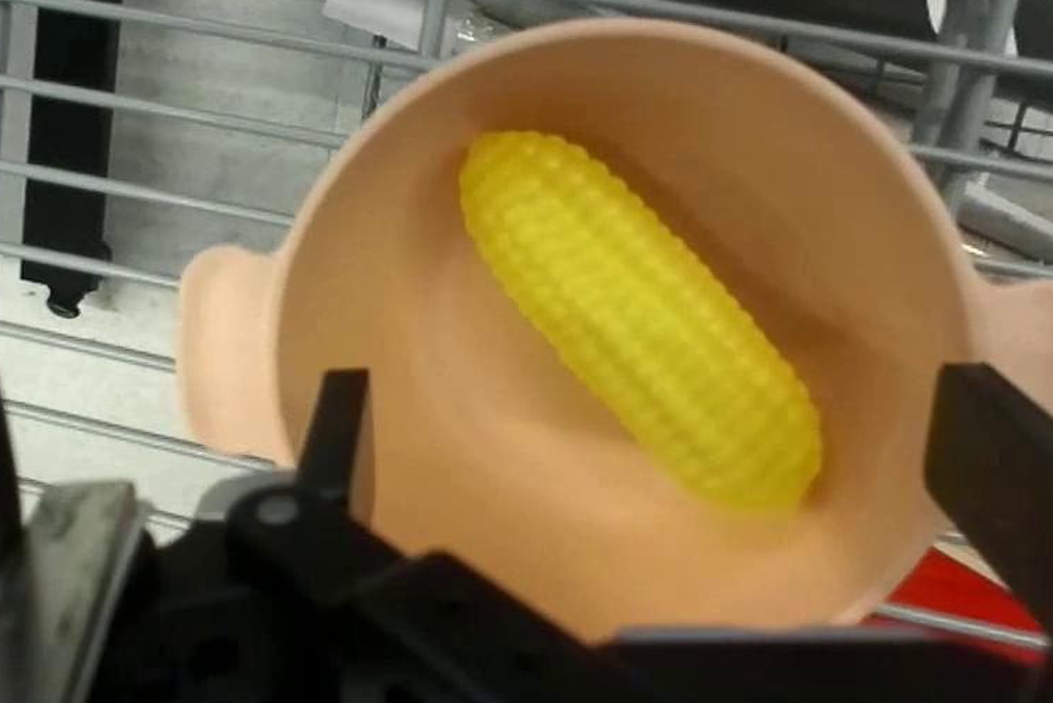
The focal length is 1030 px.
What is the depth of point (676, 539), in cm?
21.1
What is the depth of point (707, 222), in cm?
20.1
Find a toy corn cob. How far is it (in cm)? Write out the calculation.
Pixel: (607, 281)
Opposite edges: (474, 141), (803, 495)
Size in pixels = sqrt((803 - 474)**2 + (495 - 141)**2) = 483 px
Actual size ~ 9.1 cm
Depth = focal length * actual size / size in pixels = 1030 * 9.1 / 483 = 19.4 cm
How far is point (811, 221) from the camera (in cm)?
18.5
